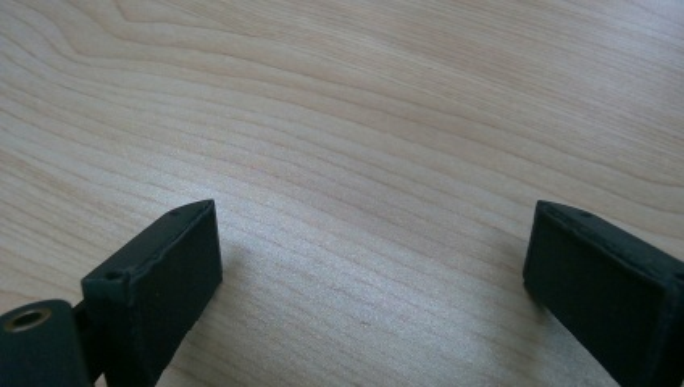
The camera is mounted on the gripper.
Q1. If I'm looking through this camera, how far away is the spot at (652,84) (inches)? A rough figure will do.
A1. Around 5in.

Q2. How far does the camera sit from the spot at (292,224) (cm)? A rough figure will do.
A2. Depth: 11cm.

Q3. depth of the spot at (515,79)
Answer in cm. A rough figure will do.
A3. I'd estimate 13cm.

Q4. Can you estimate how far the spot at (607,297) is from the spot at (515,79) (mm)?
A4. approx 97mm

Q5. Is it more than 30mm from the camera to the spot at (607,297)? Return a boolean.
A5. True

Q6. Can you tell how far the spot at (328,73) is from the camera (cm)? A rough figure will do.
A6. 14cm or so.

